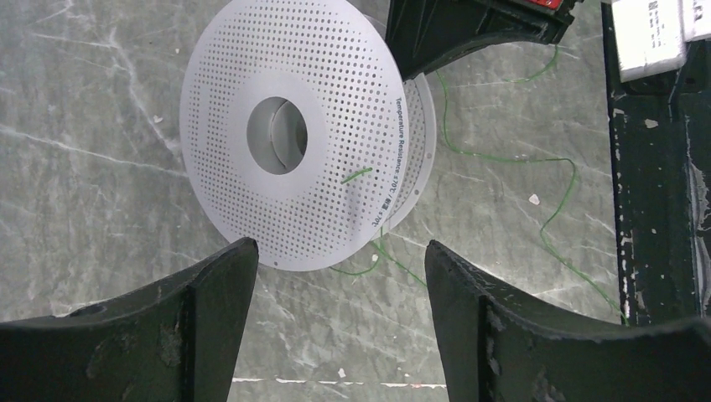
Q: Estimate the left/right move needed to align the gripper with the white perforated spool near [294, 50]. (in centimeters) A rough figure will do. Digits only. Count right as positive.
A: -3
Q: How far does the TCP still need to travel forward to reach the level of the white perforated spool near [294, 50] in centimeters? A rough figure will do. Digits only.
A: 14
